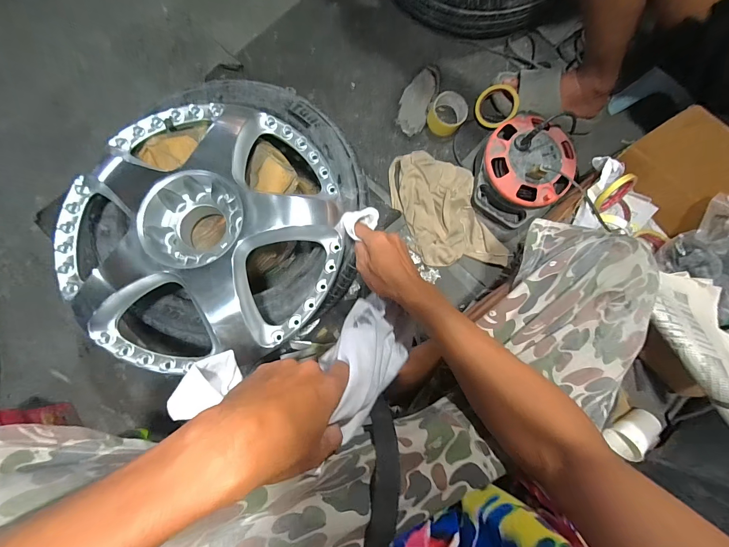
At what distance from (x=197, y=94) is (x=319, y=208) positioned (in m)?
0.328

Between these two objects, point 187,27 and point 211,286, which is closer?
point 211,286

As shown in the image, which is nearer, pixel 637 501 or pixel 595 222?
pixel 637 501

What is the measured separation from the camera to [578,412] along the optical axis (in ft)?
1.008

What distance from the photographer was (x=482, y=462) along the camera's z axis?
342 mm

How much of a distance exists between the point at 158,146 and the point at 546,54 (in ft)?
3.159

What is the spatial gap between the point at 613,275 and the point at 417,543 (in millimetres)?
337

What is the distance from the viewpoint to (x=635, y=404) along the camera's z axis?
29.02 inches

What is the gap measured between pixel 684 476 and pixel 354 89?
1054mm

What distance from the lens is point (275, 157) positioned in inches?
22.07

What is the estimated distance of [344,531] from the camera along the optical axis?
27.4 cm

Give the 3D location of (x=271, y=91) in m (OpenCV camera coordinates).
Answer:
(-0.179, -0.349, 0.628)

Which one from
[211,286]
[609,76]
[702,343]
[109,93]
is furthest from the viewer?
[109,93]

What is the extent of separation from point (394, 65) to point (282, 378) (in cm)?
85.1

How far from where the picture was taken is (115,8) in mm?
832

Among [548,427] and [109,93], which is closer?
[548,427]

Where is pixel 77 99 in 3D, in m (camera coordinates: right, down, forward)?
(-0.696, -0.424, 0.796)

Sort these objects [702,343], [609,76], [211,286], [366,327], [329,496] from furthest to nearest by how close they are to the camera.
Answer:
[609,76]
[702,343]
[211,286]
[366,327]
[329,496]

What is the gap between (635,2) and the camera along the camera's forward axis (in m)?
0.530

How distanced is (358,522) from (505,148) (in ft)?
2.348

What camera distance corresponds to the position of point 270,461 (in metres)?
0.202

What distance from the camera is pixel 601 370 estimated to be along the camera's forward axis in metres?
0.355

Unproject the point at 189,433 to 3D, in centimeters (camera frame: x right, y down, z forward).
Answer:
(-10.4, 9.5, 19.4)
